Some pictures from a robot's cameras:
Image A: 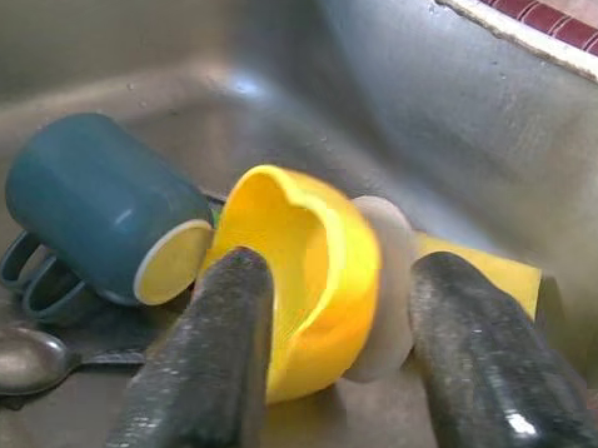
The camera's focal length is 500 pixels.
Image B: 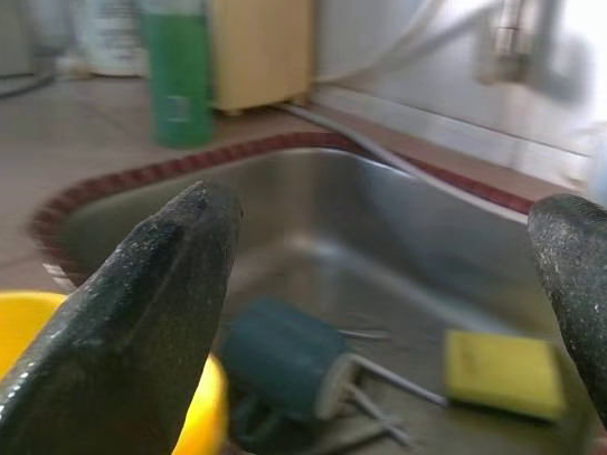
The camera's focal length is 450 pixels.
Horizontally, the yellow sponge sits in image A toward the right.
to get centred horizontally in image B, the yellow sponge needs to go left.
